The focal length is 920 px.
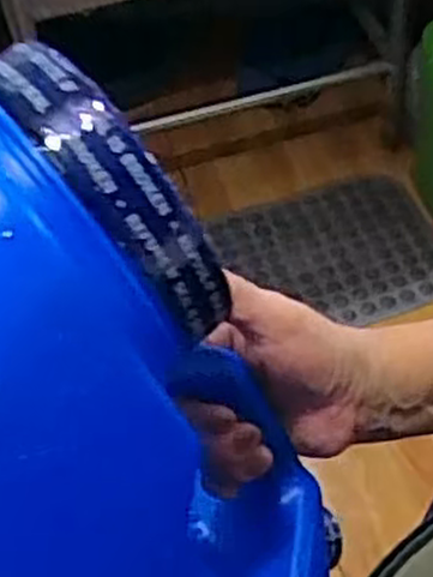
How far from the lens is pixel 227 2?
5.306ft

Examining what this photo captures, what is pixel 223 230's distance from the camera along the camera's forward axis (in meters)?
1.703

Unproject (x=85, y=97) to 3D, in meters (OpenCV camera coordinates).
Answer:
(-0.040, -0.058, 0.297)

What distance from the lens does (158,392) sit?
0.323m

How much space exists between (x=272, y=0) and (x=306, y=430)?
1.341 m

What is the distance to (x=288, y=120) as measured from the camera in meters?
1.880

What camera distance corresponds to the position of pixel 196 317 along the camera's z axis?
31.7 centimetres

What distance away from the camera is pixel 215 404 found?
406 millimetres

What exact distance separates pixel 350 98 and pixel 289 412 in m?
1.531

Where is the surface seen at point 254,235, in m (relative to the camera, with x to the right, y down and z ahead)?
(0.073, -0.094, 1.707)

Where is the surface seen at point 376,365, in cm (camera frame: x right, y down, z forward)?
(7.5, 3.6, 42.4)

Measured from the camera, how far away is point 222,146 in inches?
73.83

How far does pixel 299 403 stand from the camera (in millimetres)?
429

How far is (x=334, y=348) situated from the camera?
0.414 metres
